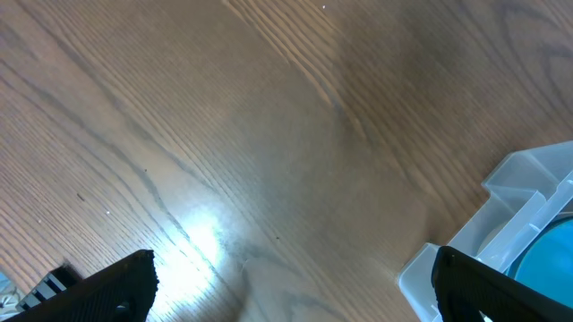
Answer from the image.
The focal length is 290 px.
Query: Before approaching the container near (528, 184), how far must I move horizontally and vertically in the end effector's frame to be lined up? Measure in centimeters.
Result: Right 27.6 centimeters, down 9.7 centimeters
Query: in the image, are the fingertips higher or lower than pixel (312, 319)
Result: Higher
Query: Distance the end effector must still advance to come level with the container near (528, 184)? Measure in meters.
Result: 0.215 meters
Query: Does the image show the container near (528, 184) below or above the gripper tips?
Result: Above
